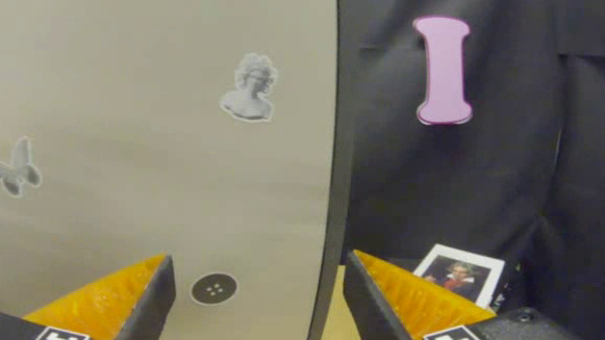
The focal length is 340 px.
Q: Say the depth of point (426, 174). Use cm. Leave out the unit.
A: 83.3
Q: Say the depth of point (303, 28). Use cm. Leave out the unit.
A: 21.5
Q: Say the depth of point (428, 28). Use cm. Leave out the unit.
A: 80.4
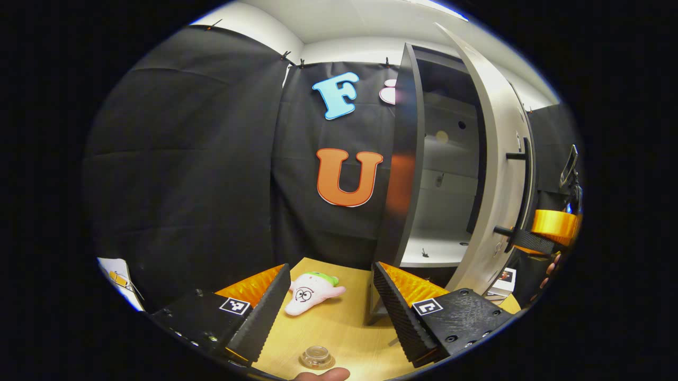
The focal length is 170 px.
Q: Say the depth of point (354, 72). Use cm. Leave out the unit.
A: 73.3
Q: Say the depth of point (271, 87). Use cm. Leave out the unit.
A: 68.8
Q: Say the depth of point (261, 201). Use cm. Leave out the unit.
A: 81.6
